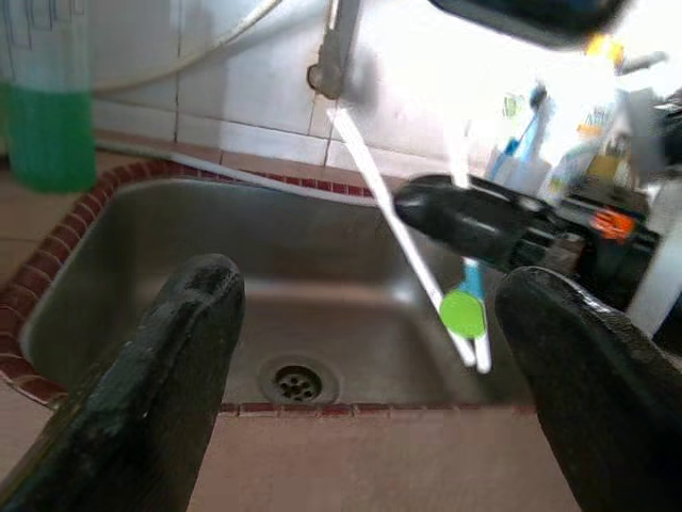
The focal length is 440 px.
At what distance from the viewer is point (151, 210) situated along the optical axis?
0.426 meters

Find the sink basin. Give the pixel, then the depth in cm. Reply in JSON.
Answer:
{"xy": [160, 266], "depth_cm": 45.7}

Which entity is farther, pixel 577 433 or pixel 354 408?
pixel 354 408

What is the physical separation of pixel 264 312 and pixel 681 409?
0.474 m

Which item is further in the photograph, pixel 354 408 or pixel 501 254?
pixel 354 408

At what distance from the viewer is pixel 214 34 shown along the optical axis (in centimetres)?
46.0

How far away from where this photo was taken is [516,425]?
22.8 centimetres

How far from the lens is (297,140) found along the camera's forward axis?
0.535 meters

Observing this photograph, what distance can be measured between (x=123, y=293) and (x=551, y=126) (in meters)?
0.533

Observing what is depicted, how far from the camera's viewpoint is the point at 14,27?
0.918 feet

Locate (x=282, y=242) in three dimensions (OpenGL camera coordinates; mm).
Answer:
(-71, 15, -502)

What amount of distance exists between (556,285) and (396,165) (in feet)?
1.681

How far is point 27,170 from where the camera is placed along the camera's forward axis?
12.77 inches

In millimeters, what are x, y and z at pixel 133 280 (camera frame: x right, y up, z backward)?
(-211, -25, -429)

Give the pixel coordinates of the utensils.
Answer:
(428, 285)

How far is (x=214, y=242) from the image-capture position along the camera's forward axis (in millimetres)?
482

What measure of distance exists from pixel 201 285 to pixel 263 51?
0.464m

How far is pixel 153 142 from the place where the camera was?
1.591 ft

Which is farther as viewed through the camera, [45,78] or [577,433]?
[45,78]
